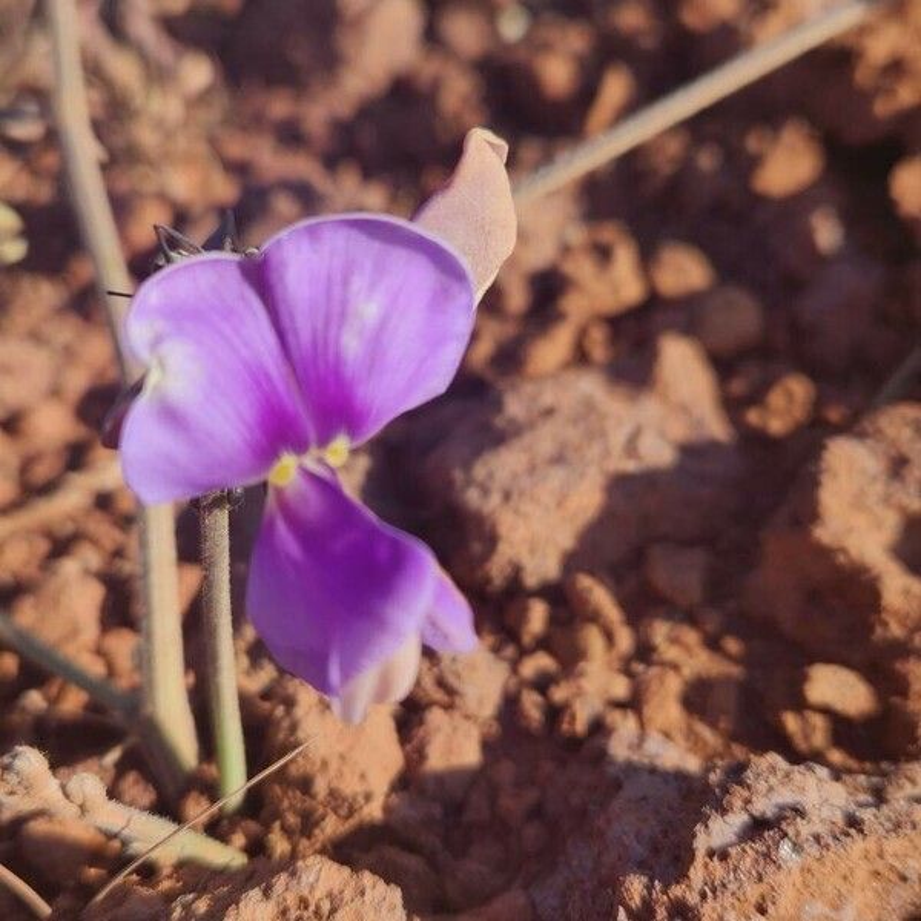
[request] In the real world, how long is the purple flower at (304, 418)?
[reply] around 2.2 cm
[request] How wide does the purple flower at (304, 418) measure?
[reply] around 1.5 cm
[request] From this photo, how wide is the lower petal at (335, 584)?
[reply] around 0.8 cm
[request] Measure the dry grass blade at (198, 820) for me, longest side.
[reply] around 1.5 cm
[request] How far back from the lens is the lower petal at (335, 584)?
[reply] around 7.1 cm
